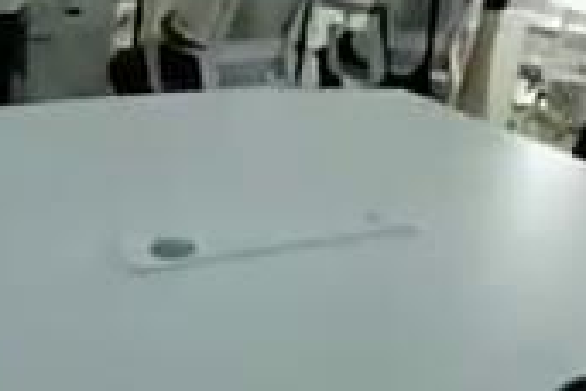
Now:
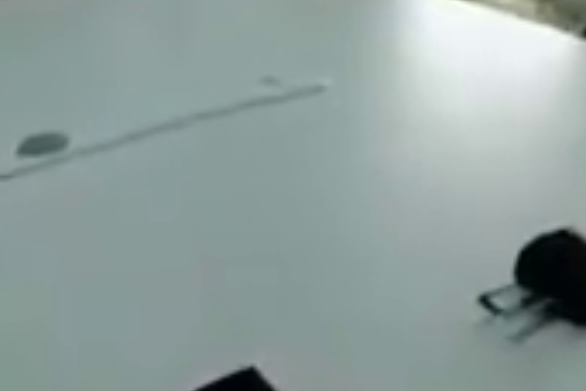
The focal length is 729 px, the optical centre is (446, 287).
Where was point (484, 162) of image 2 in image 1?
[547, 309]
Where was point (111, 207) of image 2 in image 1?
[228, 312]
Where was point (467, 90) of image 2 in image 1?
[545, 241]
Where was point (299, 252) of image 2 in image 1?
[379, 370]
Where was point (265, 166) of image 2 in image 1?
[360, 294]
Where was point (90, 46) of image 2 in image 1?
[217, 161]
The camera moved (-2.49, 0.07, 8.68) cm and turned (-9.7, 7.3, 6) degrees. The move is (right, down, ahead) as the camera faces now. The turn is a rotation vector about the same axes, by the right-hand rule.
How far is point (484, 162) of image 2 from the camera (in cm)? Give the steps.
Match in image 1: (547, 309)
Lens distortion: small
Without the rotation = (547, 309) rotated by (9.7, -7.3, -6) degrees = (449, 179)
Disparity in x = 449 - 484 = -35 px
Pixels from centre = 449 - 446 = 3 px
Depth = (focal length * move right - pixels from centre * move ahead) / disparity = (729 * (-2.49) - 3 * 8.68) / (-35) = (-1815.21 - 26.04) / (-35) = -1841.25 / (-35) = 52.6 cm
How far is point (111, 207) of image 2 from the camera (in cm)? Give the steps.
Match in image 1: (228, 312)
Lens distortion: too large to triangulate
Depth: about 40.1 cm
